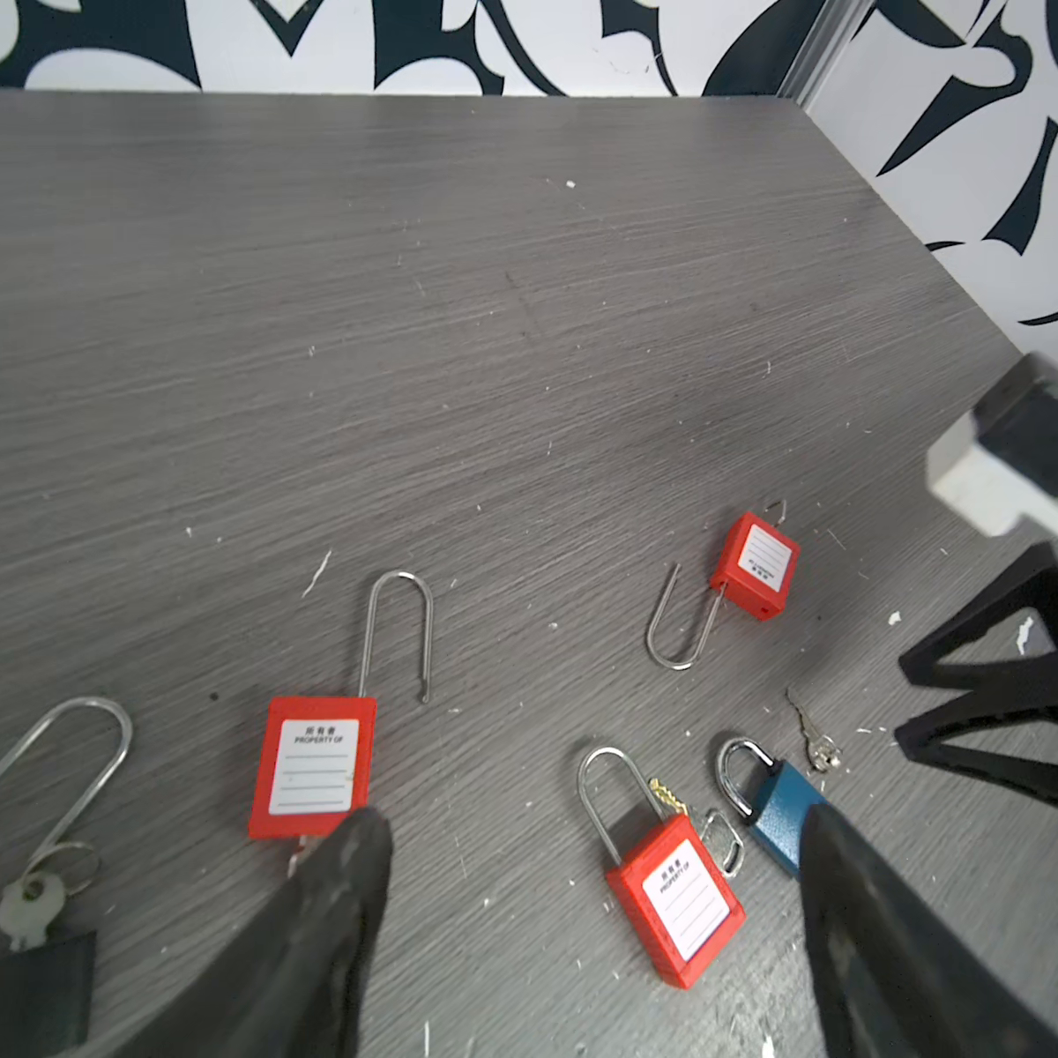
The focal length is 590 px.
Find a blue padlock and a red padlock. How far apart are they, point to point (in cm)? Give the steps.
Blue padlock: at (785, 795), depth: about 28.3 cm
Red padlock: at (679, 901), depth: about 24.0 cm
Gap in the image plane: about 6.1 cm
Depth gap = 28.3 - 24.0 = 4.3 cm
Distance = sqrt(gap in the image plane^2 + depth gap^2) = sqrt(6.1^2 + 4.3^2) = 7.5 cm
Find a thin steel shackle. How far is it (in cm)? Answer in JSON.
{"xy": [397, 575], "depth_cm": 28.3}
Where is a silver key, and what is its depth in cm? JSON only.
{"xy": [32, 901], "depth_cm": 19.2}
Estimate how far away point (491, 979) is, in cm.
22.5
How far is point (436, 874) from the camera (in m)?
0.23
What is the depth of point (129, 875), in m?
0.20
